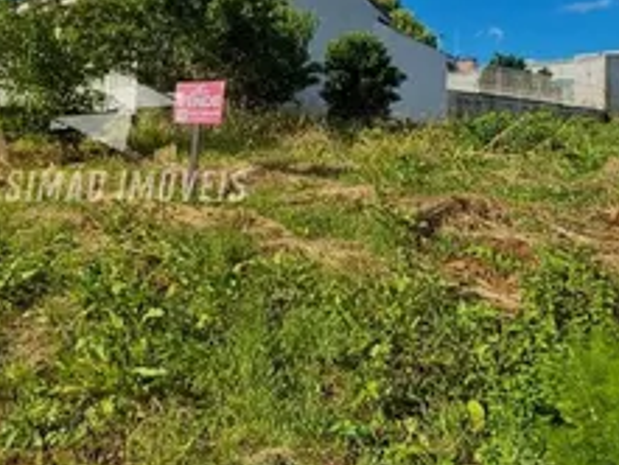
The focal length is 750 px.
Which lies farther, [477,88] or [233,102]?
[477,88]

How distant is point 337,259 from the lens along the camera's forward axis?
575cm

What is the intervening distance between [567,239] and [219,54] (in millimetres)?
7957

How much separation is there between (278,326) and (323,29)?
62.4ft

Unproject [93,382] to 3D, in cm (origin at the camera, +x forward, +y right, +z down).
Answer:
(383, -111, 77)

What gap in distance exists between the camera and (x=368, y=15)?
24.5m

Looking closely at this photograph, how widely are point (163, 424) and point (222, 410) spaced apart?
0.91 feet

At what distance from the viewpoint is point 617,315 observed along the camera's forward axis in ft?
14.7

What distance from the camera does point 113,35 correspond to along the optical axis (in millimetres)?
10784

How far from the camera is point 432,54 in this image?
2663cm

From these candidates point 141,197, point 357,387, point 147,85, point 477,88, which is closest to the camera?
point 357,387

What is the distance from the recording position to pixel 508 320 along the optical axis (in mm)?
4485

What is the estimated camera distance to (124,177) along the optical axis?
898cm

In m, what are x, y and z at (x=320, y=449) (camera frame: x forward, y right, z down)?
(3.35, 0.01, 0.88)

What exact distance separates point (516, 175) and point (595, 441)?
725 centimetres

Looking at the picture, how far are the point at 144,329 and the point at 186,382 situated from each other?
1.91 ft

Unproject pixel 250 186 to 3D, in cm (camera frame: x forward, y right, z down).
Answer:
(873, -71, -54)

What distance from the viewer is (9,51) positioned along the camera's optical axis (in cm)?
1017

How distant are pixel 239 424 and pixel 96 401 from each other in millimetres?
786

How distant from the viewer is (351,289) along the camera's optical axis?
491 centimetres

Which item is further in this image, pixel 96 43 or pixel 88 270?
pixel 96 43

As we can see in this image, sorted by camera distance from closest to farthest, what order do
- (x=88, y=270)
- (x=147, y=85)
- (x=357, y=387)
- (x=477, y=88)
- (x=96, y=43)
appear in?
1. (x=357, y=387)
2. (x=88, y=270)
3. (x=96, y=43)
4. (x=147, y=85)
5. (x=477, y=88)

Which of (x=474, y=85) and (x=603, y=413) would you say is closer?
(x=603, y=413)
